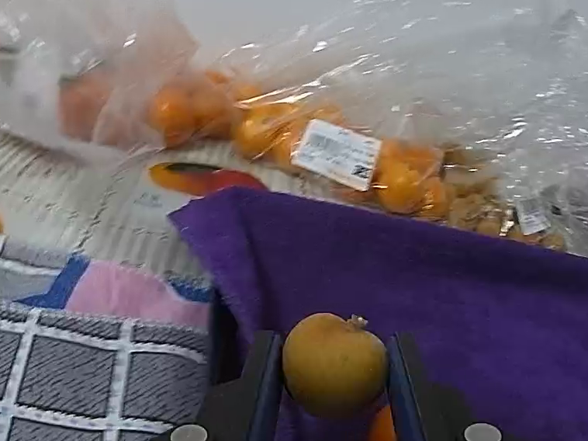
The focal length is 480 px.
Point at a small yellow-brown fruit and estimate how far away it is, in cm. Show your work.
Pixel: (333, 359)
Endpoints: (335, 314), (335, 417)
Size in the image = 417 − 314 = 103 px
Actual size ≈ 2.5 cm
Depth = focal length × actual size / size in the image = 480 × 2.5 / 103 = 11.7 cm
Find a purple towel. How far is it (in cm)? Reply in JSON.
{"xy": [575, 352], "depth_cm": 26.5}
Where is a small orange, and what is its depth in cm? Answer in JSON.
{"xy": [381, 440], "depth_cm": 15.6}
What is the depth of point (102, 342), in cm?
17.6
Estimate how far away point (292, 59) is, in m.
0.330
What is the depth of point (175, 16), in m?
0.269
